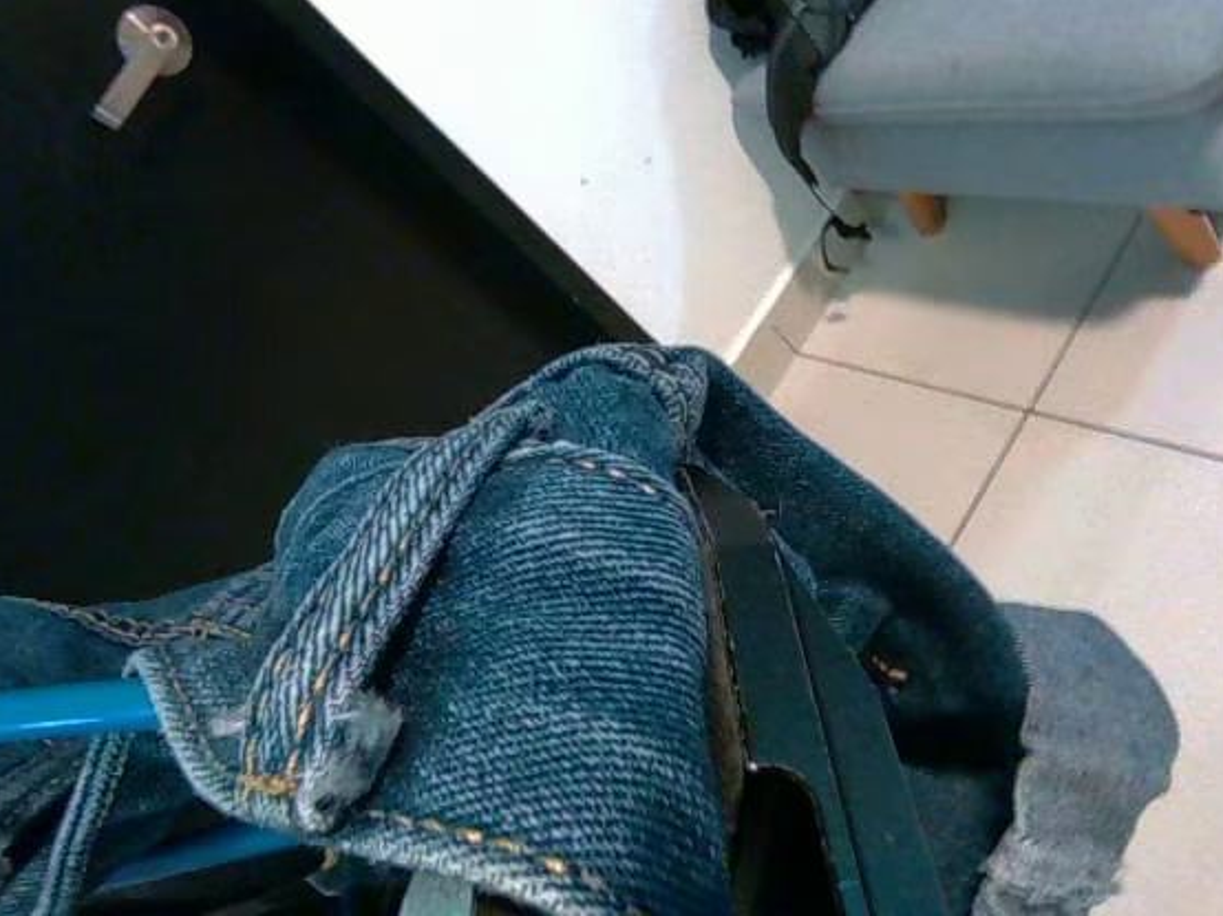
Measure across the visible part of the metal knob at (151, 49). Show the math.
Real span ≈ 9.8 cm
Edges: (133, 112), (163, 10)
Span in the image = √((163 - 133)² + (112 - 10)²) = 106 px
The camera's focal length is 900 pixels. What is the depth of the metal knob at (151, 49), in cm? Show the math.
Distance = focal length × real span / span in the image = 900 × 9.8 / 106 = 83.2 cm
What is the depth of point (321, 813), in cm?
6.2
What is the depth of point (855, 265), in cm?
126.0
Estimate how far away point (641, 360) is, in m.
0.100
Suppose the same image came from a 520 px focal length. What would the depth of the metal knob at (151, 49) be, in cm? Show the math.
Distance = focal length × real span / span in the image = 520 × 9.8 / 106 = 48.1 cm
